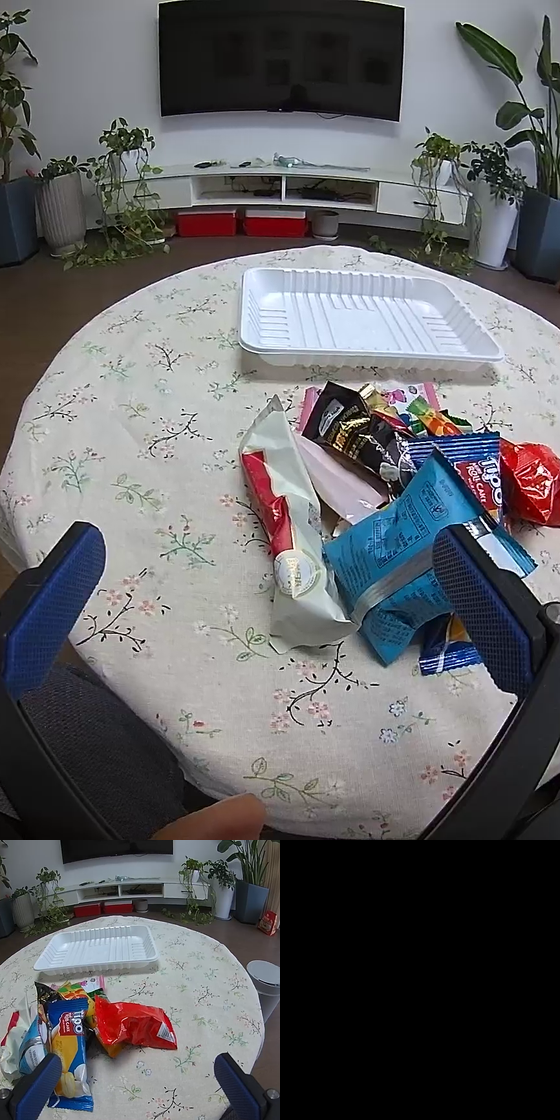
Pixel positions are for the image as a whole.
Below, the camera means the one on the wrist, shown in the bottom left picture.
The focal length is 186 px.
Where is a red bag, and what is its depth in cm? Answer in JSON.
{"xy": [134, 1025], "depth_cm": 22.0}
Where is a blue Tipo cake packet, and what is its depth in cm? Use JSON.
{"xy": [73, 1043], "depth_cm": 19.3}
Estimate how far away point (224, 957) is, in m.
0.401
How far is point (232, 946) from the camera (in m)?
1.548
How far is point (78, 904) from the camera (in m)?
2.032
